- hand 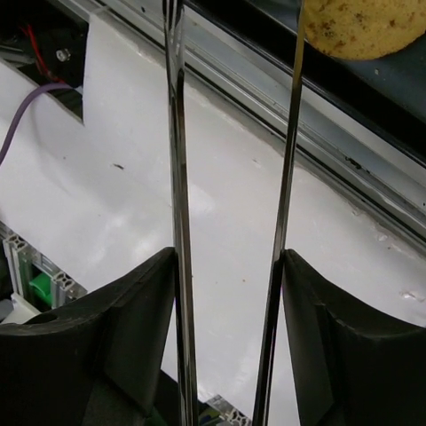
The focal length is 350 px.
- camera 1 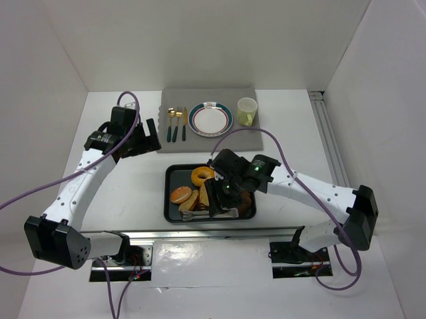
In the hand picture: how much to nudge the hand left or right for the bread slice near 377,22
Right by 76 mm.

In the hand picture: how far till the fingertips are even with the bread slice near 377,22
About 113 mm.

